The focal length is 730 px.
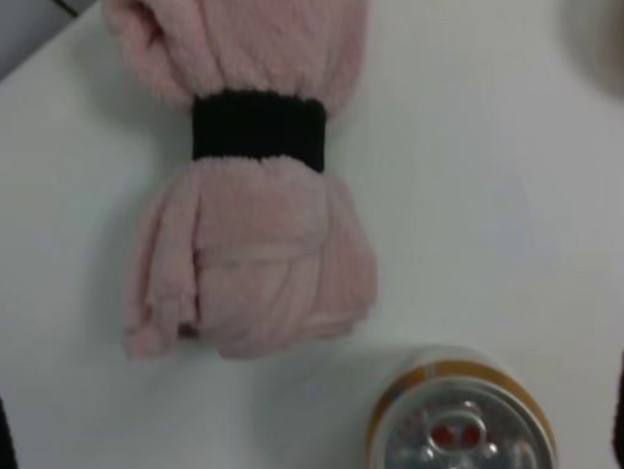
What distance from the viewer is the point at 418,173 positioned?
1.098 feet

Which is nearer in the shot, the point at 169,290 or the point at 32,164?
the point at 169,290

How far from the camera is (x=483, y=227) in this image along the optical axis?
0.327 metres

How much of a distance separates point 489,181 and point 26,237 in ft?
0.729

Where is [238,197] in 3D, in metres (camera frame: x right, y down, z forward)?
(-0.026, -0.013, 0.264)

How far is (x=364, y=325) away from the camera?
0.329m

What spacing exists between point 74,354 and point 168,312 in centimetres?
10.7

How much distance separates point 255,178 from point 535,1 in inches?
6.38

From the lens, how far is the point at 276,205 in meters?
0.268

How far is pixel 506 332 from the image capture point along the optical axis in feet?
1.051

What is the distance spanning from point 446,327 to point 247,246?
10.9cm

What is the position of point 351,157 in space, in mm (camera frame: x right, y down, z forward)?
(18, -36, 340)

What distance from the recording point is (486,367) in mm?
252

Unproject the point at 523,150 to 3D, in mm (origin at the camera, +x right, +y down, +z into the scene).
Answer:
(93, -37, 329)

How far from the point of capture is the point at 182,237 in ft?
0.858

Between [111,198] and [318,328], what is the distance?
13.5cm

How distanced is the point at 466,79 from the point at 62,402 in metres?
0.240

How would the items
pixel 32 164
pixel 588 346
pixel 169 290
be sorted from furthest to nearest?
pixel 32 164
pixel 588 346
pixel 169 290

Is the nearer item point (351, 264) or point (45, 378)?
point (351, 264)

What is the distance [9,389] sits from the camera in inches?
13.83

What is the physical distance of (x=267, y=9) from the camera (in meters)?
0.270

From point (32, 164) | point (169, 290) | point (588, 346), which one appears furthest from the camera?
point (32, 164)

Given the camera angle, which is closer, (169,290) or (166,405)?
(169,290)
